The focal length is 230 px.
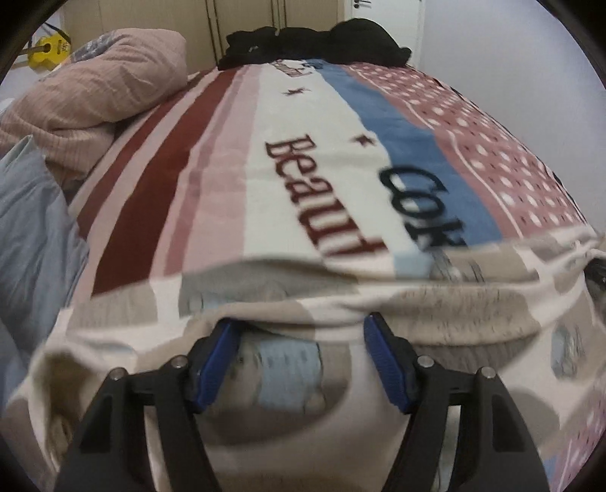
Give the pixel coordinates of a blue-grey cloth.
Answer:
(34, 227)

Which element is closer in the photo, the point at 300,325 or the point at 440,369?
the point at 440,369

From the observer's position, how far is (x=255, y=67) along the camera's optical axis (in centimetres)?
52.8

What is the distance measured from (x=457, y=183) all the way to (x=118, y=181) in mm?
413

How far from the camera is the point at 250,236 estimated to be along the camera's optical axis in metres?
0.160

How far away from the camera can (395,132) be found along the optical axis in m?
0.233

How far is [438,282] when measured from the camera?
123 millimetres

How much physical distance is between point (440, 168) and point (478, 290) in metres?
0.146

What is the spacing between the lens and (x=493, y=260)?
124 mm

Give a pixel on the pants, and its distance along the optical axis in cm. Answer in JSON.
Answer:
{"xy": [341, 303], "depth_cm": 11.6}

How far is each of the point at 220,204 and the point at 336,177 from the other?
10.1cm

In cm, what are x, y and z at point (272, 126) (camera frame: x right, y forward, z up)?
(-3.7, 25.4, 15.8)

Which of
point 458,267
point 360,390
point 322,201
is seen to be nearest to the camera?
point 360,390

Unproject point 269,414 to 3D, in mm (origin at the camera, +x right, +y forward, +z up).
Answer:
(-16, 93, -78)

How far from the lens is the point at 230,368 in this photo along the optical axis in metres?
0.108

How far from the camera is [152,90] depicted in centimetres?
37.7

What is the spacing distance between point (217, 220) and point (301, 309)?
0.103m

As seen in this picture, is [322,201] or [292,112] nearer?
[322,201]

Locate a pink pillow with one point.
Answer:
(95,95)

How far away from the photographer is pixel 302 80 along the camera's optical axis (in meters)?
0.383
